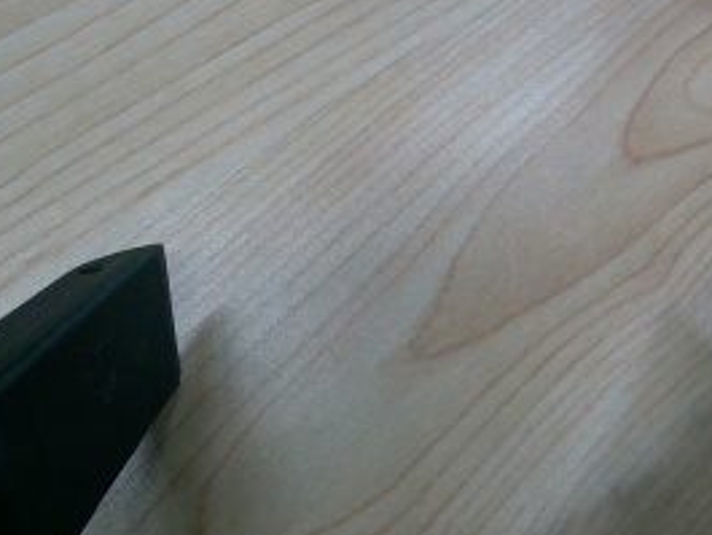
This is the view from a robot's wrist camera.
[request] Determine whether the point at 235,517 or the point at 417,65 is closer to the camera.
[reply] the point at 235,517
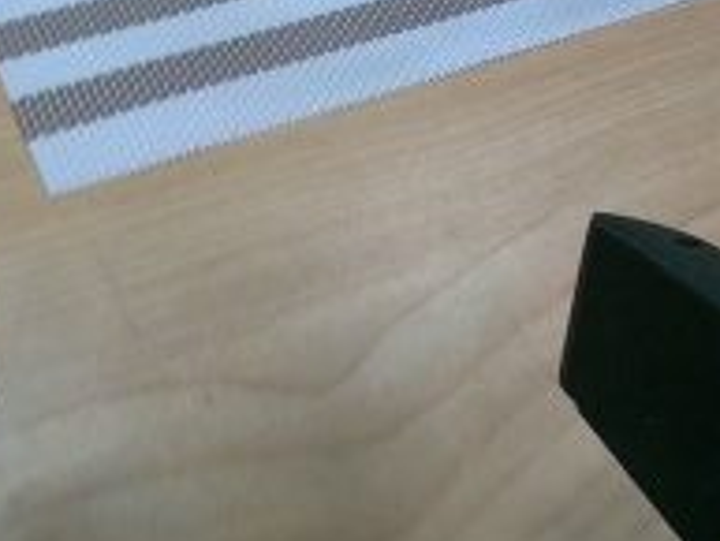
[request] Determine whether the point at 158,363 or the point at 699,296 is closer to the camera.
[reply] the point at 699,296
